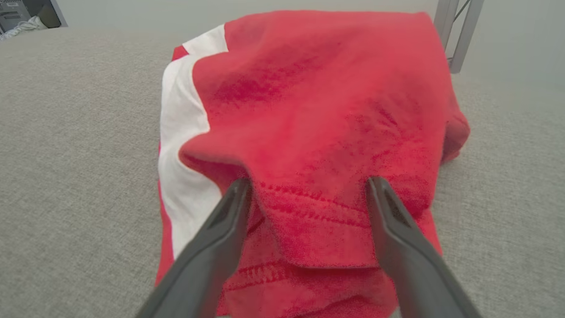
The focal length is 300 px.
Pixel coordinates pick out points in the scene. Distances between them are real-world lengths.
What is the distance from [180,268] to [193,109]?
95mm

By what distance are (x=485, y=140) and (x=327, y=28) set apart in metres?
0.14

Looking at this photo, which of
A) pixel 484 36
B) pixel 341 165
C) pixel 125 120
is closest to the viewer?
pixel 341 165

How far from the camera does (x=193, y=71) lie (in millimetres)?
151

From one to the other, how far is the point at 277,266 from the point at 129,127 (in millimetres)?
174

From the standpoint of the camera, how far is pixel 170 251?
0.14 m

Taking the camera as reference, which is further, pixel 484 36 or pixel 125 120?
pixel 484 36

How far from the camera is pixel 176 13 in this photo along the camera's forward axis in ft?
2.39

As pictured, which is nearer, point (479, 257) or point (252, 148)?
point (252, 148)

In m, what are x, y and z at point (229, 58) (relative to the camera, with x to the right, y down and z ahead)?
(-0.025, -0.048, 0.146)

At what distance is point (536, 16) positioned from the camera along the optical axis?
1.461ft

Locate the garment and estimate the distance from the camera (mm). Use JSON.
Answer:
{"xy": [310, 123], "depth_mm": 106}

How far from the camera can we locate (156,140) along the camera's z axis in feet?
0.69

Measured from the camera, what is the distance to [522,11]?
0.45 meters

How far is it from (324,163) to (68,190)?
0.525ft

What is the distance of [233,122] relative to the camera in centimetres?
13.5

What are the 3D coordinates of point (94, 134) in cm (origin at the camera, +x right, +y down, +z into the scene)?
(-13.2, -1.7, 22.1)

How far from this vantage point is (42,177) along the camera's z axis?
19.1cm
